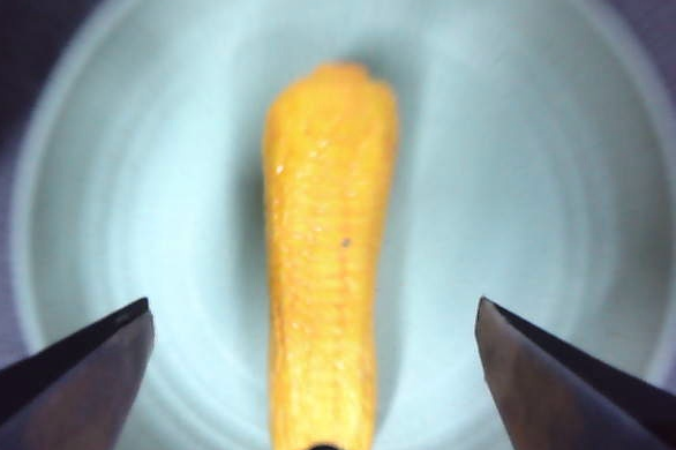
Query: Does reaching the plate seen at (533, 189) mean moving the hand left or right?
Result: right
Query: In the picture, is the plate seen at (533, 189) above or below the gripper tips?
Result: above
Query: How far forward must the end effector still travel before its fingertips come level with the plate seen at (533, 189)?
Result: 50 mm
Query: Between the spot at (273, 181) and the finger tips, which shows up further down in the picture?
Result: the finger tips
